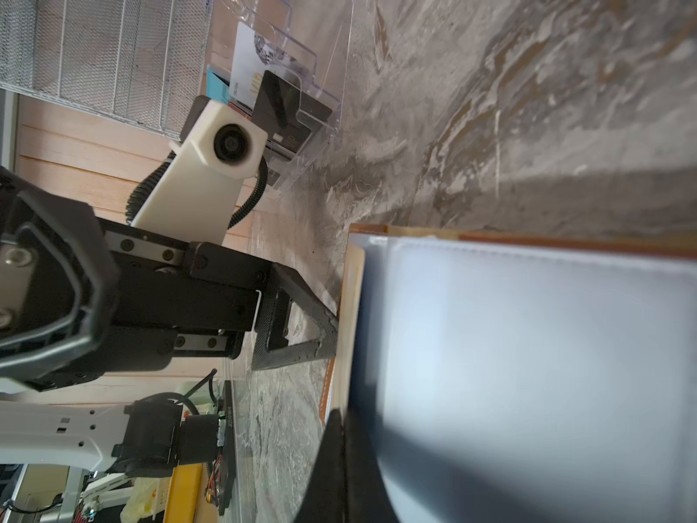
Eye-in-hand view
[request] depth of point (525, 185)
[1] 0.15 meters [2] 0.08 meters [3] 0.02 meters [4] 0.04 meters
[reply] 2
[request] depth of point (129, 104)
[1] 1.30 meters [2] 0.48 meters [3] 0.30 meters [4] 0.79 meters
[reply] 2
[request] depth of point (160, 499)
[1] 0.85 meters [2] 1.43 meters
[reply] 1
[request] depth of point (66, 420)
[1] 0.52 meters [2] 0.77 meters [3] 0.35 meters [4] 0.24 meters
[reply] 3
